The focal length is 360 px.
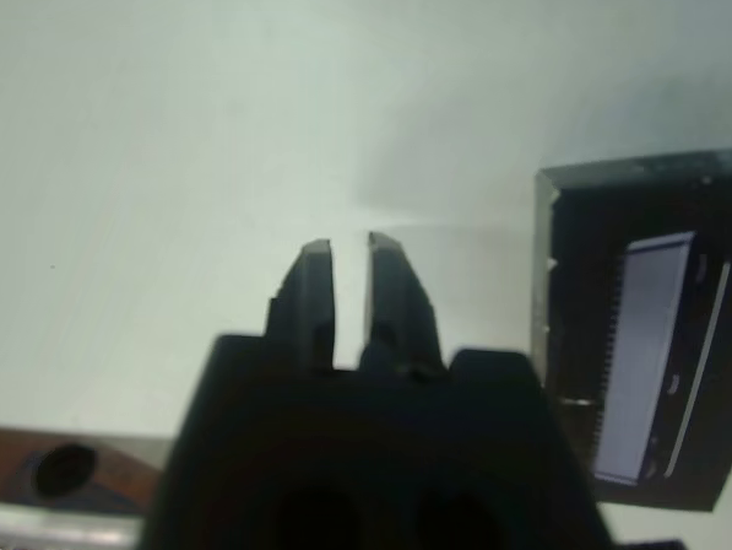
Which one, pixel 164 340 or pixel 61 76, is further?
pixel 164 340

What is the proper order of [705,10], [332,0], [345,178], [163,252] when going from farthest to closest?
[163,252] → [345,178] → [332,0] → [705,10]

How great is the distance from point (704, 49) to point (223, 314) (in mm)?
212

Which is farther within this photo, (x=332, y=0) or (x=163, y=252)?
(x=163, y=252)

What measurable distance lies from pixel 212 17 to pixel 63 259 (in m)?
0.181

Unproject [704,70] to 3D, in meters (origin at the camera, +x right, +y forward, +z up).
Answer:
(0.091, 0.098, 0.055)

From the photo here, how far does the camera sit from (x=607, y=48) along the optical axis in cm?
10.3

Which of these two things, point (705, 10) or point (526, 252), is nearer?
point (705, 10)

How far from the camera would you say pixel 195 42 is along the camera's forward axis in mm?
135

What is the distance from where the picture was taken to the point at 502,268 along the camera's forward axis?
0.140m

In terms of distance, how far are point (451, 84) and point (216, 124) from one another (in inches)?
3.72

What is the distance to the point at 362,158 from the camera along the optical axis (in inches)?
5.37

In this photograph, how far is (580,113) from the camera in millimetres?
111

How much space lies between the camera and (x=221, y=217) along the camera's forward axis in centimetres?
16.8

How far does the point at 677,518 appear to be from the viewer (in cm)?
16.7

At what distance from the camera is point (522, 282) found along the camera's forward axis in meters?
0.138

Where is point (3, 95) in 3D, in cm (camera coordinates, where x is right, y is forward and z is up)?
(-19.0, 17.4, 9.4)

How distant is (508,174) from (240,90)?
104 millimetres

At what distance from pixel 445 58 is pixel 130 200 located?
0.162 m

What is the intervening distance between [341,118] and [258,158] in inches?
1.61

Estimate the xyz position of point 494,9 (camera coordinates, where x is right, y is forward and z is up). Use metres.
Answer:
(0.037, 0.106, 0.077)

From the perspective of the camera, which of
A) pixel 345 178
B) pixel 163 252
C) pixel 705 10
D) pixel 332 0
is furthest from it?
pixel 163 252

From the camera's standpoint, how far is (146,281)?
0.666ft
